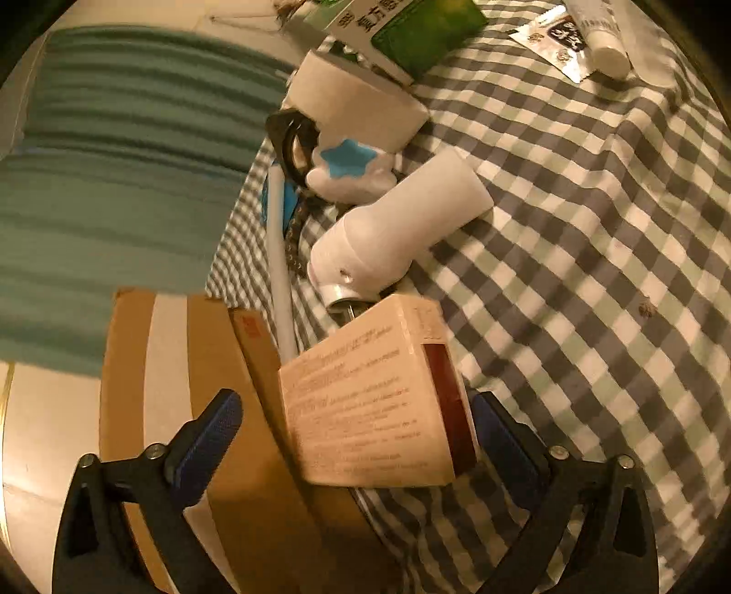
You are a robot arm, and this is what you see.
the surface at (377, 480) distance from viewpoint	99 millimetres
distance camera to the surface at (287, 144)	172 millimetres
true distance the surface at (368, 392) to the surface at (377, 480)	38 millimetres
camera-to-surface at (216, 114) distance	1297 millimetres
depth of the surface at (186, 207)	1233 millimetres
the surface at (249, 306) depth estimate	298 millimetres
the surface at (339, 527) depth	123 millimetres
